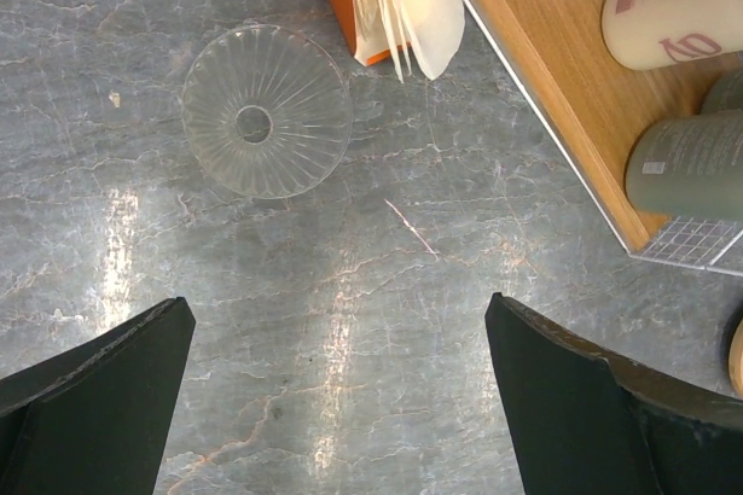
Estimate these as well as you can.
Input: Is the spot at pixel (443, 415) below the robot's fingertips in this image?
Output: Yes.
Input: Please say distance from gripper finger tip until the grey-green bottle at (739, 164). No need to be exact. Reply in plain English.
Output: Around 348 mm, I'd say.
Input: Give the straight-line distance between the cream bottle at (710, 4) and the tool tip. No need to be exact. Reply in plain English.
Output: approx 349 mm
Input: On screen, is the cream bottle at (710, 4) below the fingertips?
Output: No.
